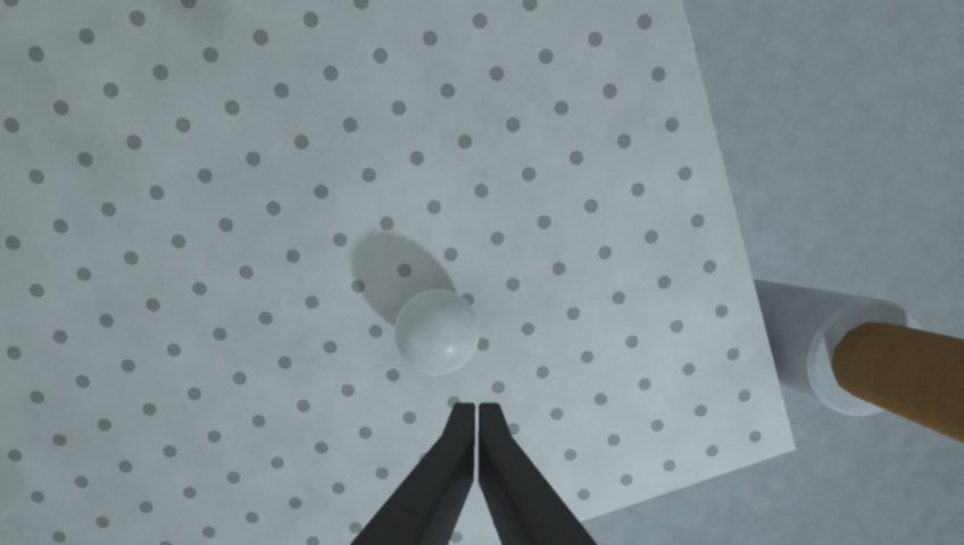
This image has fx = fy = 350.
Tell me how much farther the gripper must advance to line up with the ball. Give it in inches. Round it. Leave out the unit. Answer: 4
Along the line the hand is pointing, how far ahead of the fingertips does point x=757, y=359 lie, in inches? Round it. Leave out the unit. Answer: 7
For alignment with the ball, would you move the gripper left or right? Answer: left
